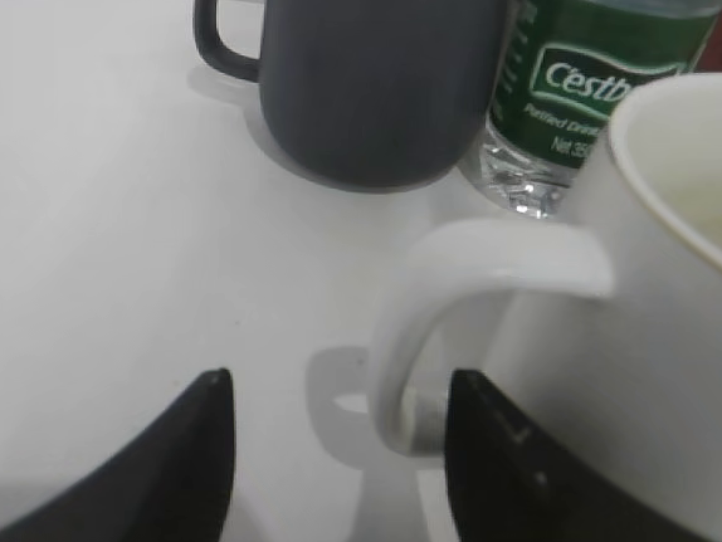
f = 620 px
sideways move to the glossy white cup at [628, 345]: 0.043 m to the right.
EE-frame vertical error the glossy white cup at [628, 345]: 0.026 m up.
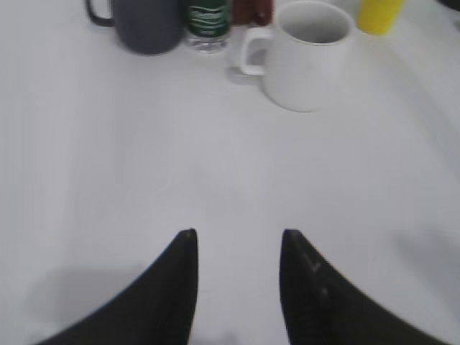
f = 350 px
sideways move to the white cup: 0.070 m to the right.
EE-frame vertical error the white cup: 0.045 m up.
